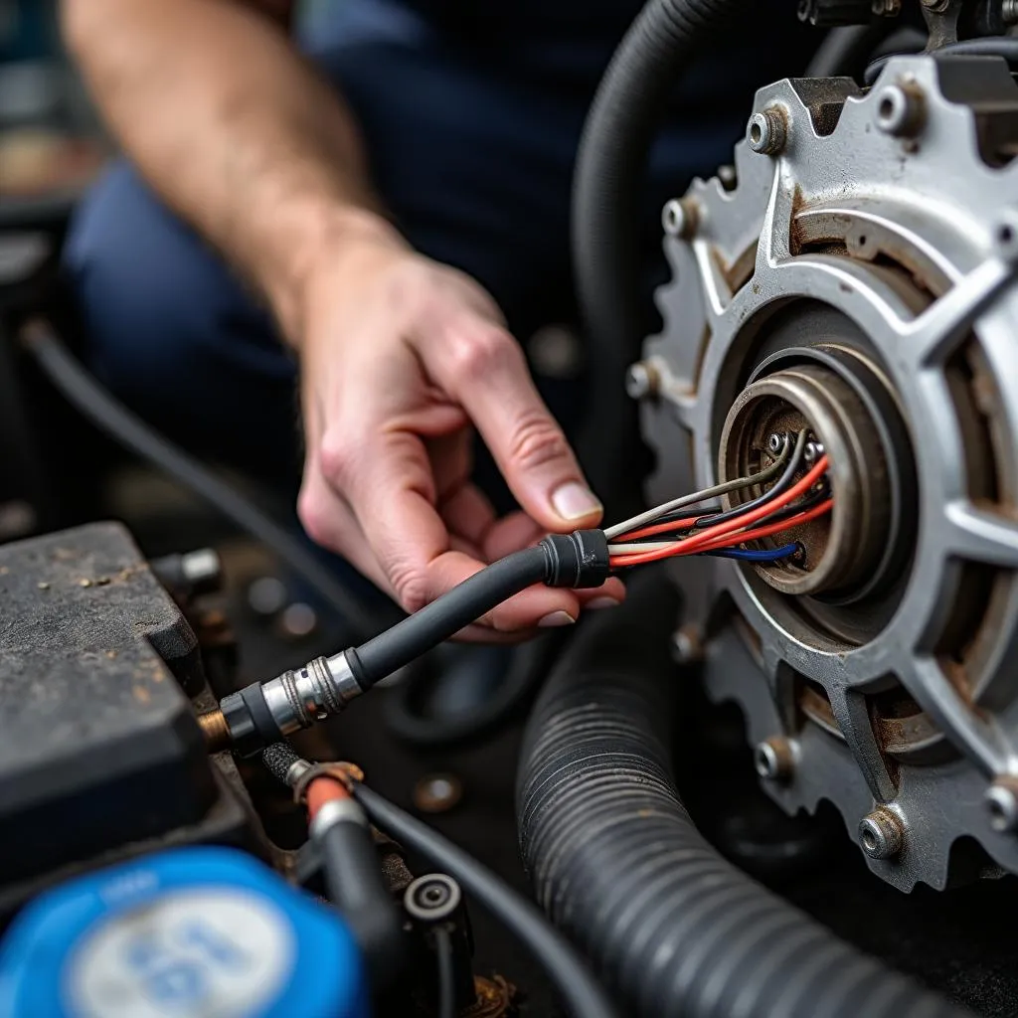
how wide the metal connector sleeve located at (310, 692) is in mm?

18 millimetres

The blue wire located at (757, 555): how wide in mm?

3 millimetres

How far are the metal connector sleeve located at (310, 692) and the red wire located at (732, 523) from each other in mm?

147 millimetres

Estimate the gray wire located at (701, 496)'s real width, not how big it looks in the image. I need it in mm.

3 millimetres

